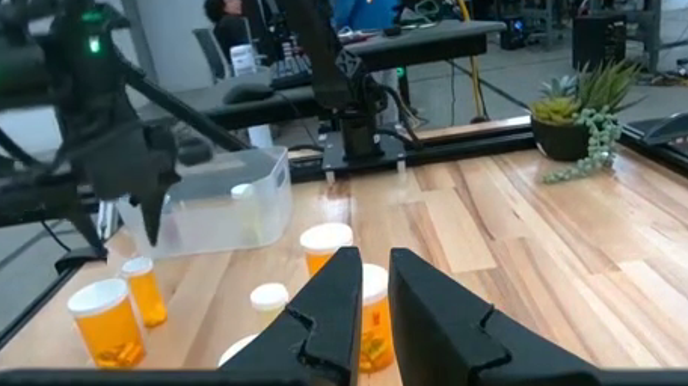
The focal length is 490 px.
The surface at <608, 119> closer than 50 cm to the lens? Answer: No
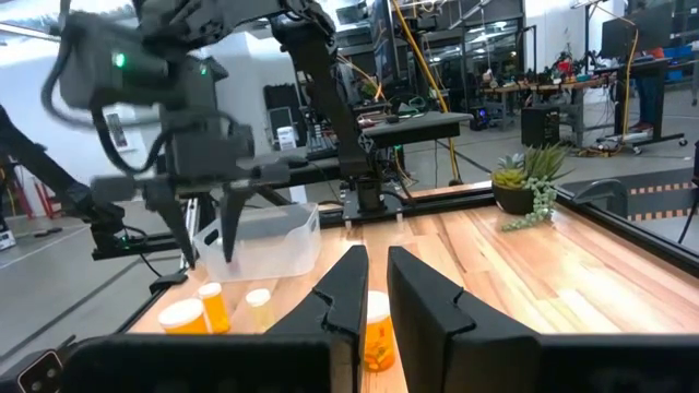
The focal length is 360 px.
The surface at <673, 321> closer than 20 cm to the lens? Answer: No
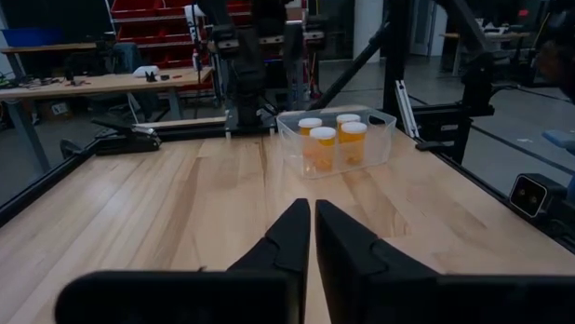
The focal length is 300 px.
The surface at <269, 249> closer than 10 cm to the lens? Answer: Yes
